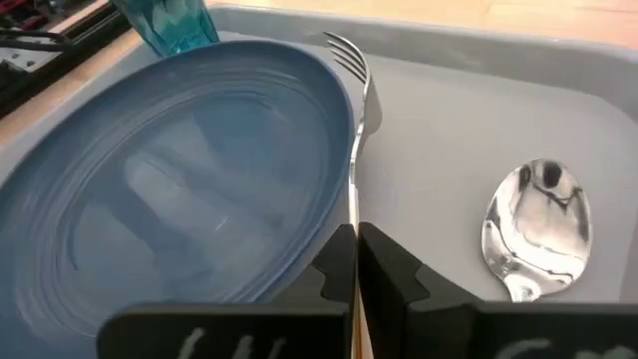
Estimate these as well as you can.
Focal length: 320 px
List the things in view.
A blue plate, a fork, a spoon, a teal cup, a grey tray and black gripper fingers are in view, with some dark equipment in the corner.
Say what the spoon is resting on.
The spoon is resting on a grey tray.
So how far away from us is the tray at (438, 150) in this picture? Report lengths in meters.
About 0.188 m
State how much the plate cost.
Can't tell from the photo.
